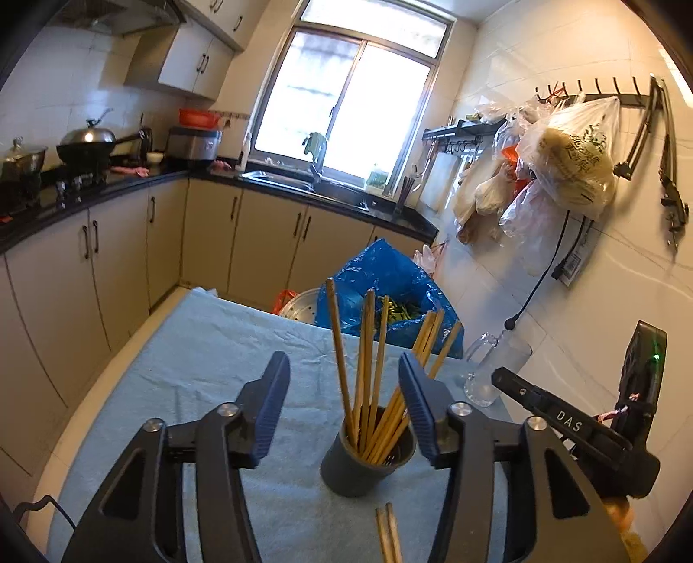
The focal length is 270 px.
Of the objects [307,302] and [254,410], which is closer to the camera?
[254,410]

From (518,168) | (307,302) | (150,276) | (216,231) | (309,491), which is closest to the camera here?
(309,491)

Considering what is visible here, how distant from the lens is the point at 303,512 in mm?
216

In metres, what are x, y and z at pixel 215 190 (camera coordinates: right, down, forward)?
(-0.708, -0.535, 1.262)

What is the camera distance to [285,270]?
1.488m

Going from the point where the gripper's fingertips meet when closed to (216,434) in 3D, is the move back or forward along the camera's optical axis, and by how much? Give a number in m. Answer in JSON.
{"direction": "back", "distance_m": 0.066}

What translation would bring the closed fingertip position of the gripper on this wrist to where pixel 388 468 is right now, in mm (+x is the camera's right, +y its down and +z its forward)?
(41, 134, 77)

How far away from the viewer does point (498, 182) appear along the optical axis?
0.770 m

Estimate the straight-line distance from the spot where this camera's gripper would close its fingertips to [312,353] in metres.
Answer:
0.342

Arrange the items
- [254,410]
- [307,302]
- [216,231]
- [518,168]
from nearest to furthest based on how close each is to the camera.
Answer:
[254,410] < [518,168] < [307,302] < [216,231]

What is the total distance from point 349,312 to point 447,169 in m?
1.130

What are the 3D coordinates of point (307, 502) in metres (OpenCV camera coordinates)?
(-0.043, 0.242, 0.229)

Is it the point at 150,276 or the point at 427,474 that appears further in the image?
the point at 150,276

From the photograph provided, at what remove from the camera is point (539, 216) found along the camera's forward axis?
0.563 m

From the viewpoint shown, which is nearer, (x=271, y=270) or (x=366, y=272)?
(x=366, y=272)

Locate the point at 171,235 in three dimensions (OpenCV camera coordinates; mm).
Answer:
(-974, -298, 1247)

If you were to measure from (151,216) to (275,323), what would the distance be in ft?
3.358

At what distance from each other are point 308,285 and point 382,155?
1.091m

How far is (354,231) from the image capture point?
1.392m

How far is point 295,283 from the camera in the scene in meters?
1.523

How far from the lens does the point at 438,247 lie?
4.242 feet

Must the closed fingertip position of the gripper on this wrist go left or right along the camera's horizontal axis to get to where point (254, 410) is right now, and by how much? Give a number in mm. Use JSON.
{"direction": "left", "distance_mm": 30}

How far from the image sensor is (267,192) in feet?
4.205

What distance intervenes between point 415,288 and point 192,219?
1288 mm

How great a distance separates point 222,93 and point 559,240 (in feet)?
7.027

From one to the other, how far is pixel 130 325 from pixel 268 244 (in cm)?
88.3

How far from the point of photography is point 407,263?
0.797m
